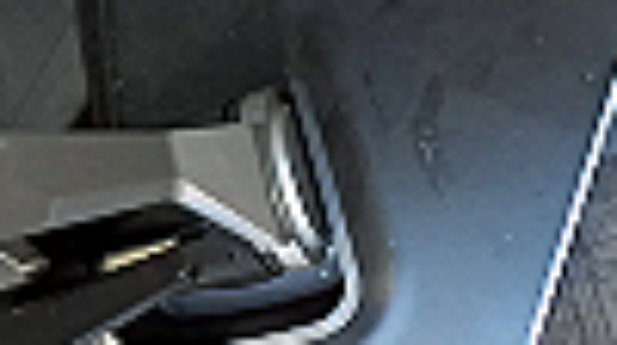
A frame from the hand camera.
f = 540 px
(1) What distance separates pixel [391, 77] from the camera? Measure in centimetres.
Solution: Pixel [391, 77] appears at a camera distance of 40 cm.
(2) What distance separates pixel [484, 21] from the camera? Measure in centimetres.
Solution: Pixel [484, 21] appears at a camera distance of 39 cm.
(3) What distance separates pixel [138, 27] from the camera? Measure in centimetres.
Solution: Pixel [138, 27] appears at a camera distance of 49 cm.
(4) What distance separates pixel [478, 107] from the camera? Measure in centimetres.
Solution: Pixel [478, 107] appears at a camera distance of 38 cm.
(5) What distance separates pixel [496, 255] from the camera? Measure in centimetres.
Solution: Pixel [496, 255] appears at a camera distance of 38 cm.
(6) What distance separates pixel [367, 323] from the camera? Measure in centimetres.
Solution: Pixel [367, 323] appears at a camera distance of 39 cm.
